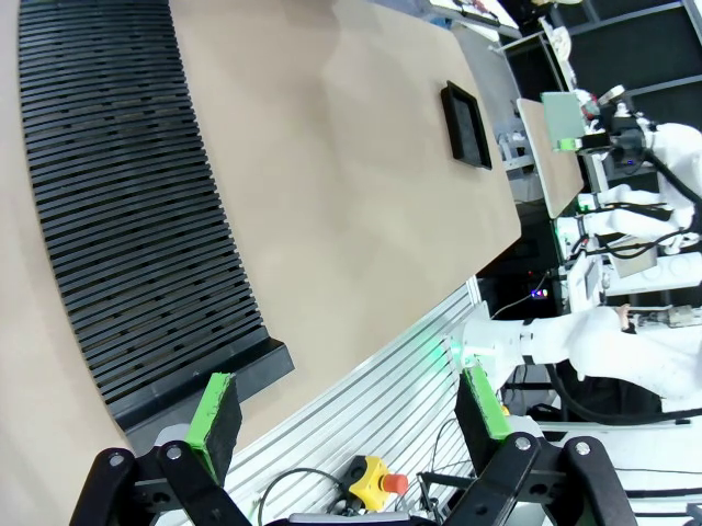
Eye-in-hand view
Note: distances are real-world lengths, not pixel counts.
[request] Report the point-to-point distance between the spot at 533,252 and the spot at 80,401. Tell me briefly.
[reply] It's about 2046 millimeters.
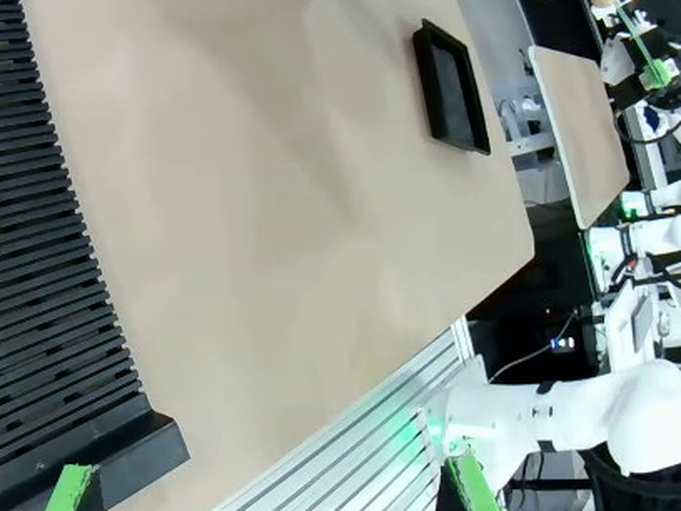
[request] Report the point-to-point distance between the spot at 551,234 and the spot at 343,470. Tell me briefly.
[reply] It's about 1437 millimeters.
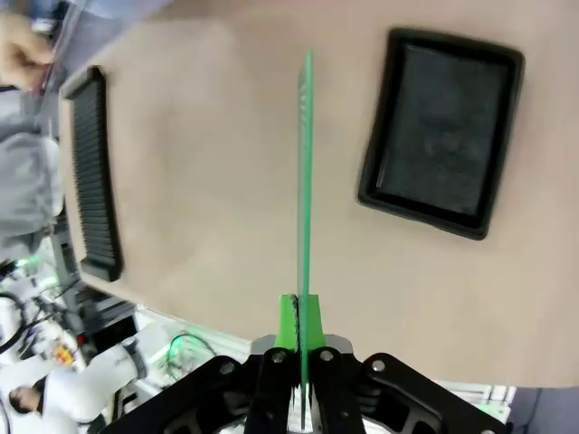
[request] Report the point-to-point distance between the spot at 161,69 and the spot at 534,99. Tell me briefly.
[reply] It's about 544 millimeters.
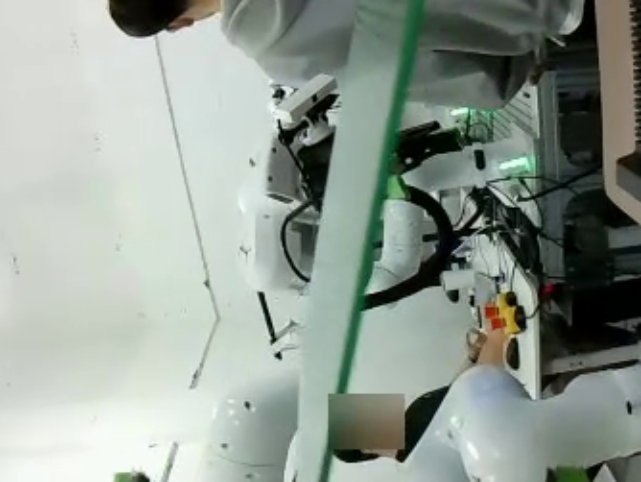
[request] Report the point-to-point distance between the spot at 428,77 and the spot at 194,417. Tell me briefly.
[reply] It's about 3301 millimeters.
